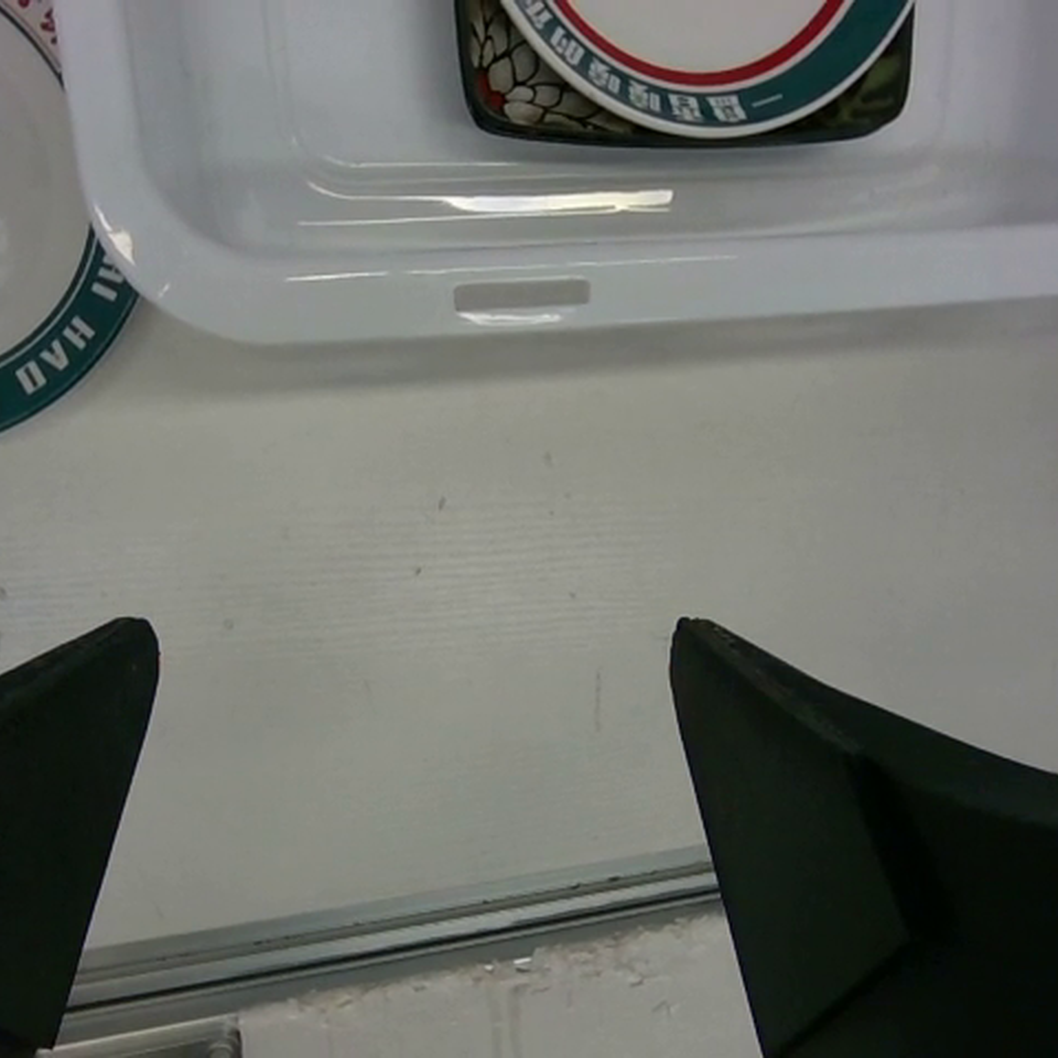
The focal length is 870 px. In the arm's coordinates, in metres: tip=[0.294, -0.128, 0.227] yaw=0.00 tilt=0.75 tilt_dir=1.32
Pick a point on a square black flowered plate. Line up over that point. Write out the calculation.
Square black flowered plate: at (519, 98)
Going straight down, the gripper lands at: (315, 497)
Gap right in the image ≈ 0.077 m
Gap up in the image ≈ 0.152 m
Image right, in the arm's axes = (cos(yaw), sin(yaw)) = (cos(0.00), sin(0.00)) = (1.000, 0.000)
Image up, in the arm's axes = (-sin(yaw), cos(yaw)) = (0.000, 1.000)
Move = gap right × image right + gap up × image up = 0.077 × (1.000, 0.000) + 0.152 × (0.000, 1.000) = (0.077, 0.152) m
New position = tip + move = (0.294, -0.128) + (0.077, 0.152) = (0.371, 0.024) m
Length of the move = √(0.077² + 0.152²) = 0.170 m
Lined up to begin with (within 0.02 m)? 0.170 ≥ 0.02, so no
